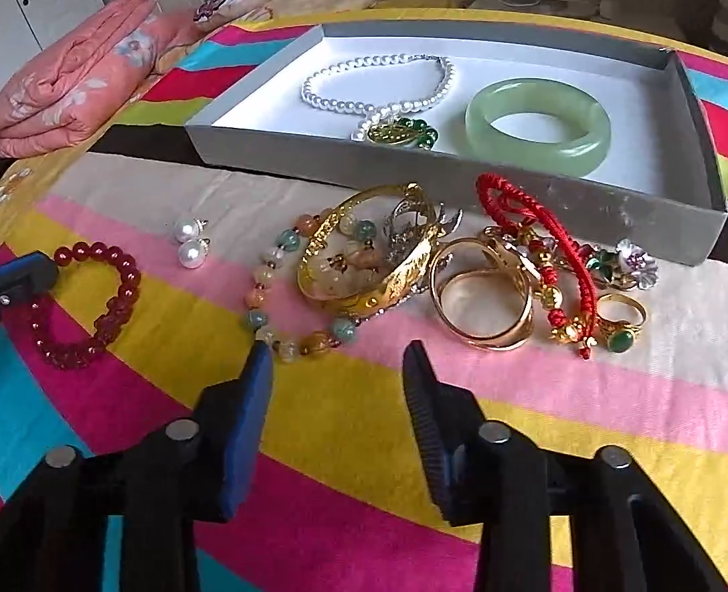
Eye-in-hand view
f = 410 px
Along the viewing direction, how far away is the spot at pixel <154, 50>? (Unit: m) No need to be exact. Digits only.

0.94

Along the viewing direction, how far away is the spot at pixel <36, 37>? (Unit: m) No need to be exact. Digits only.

1.26

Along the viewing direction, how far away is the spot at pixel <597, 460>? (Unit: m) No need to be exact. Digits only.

0.07

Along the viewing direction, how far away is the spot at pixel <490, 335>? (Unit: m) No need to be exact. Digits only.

0.14

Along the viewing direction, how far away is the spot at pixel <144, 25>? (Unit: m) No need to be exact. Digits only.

0.91

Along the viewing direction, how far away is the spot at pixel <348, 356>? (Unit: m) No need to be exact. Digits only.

0.15

